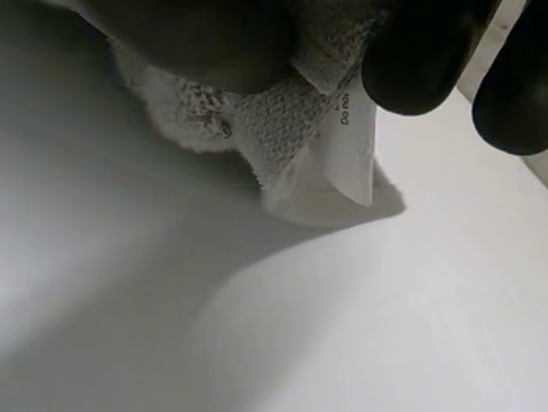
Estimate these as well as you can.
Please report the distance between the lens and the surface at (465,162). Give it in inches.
roughly 21.6 inches
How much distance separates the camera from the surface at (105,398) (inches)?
roughly 9.8 inches
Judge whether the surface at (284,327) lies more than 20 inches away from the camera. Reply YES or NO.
NO
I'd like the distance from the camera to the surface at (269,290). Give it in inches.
roughly 12.9 inches
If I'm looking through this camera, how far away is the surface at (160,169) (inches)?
roughly 13.2 inches
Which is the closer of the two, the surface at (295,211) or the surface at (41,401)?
the surface at (41,401)
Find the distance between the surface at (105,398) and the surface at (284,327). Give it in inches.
roughly 3.9 inches
